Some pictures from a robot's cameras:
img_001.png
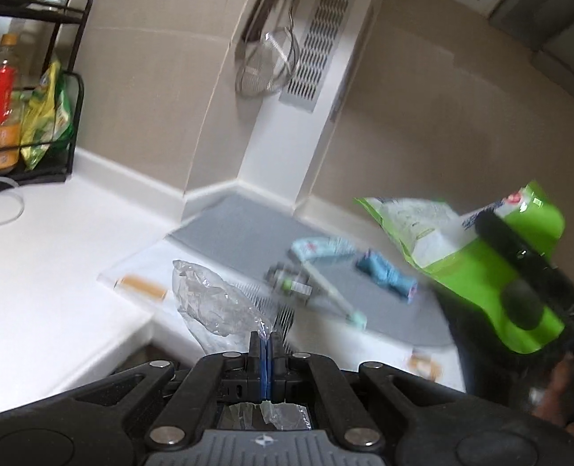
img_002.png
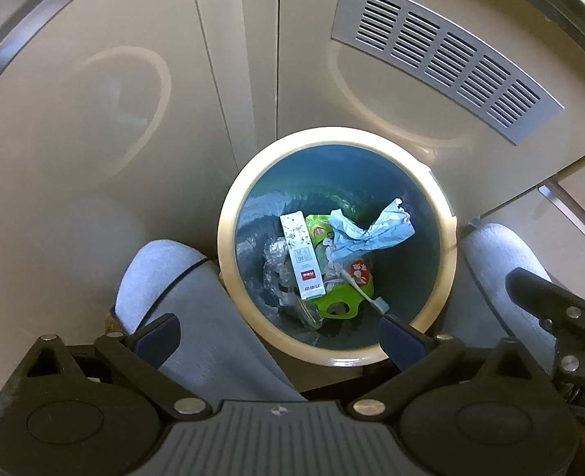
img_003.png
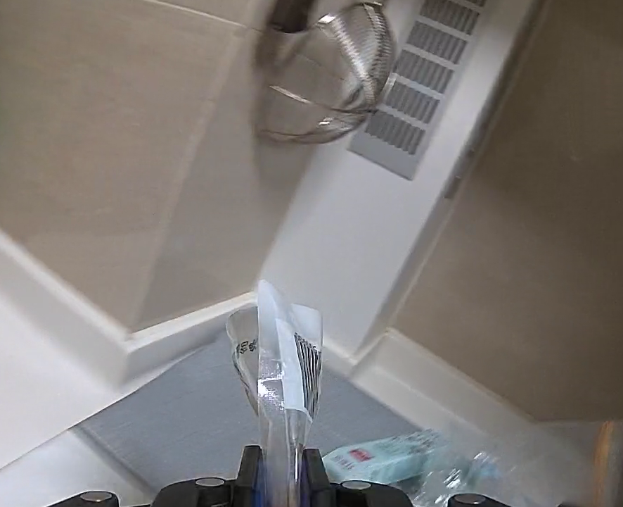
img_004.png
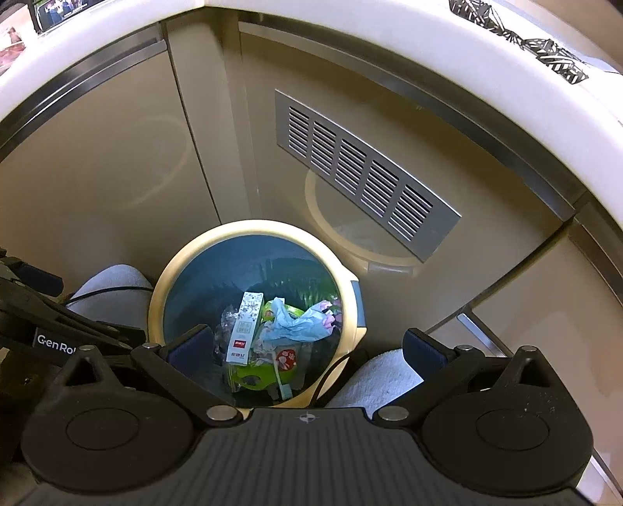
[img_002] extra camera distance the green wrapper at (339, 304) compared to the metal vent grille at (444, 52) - 9.9 inches
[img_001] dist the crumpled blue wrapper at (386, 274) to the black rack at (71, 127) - 27.4 inches
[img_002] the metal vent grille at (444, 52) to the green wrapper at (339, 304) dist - 14.9 inches
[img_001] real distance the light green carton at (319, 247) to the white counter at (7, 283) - 19.9 inches
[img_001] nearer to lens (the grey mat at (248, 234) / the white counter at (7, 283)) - The white counter
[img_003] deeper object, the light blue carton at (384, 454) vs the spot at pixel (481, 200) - The spot at pixel (481, 200)
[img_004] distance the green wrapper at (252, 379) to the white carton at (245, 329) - 3.7 inches
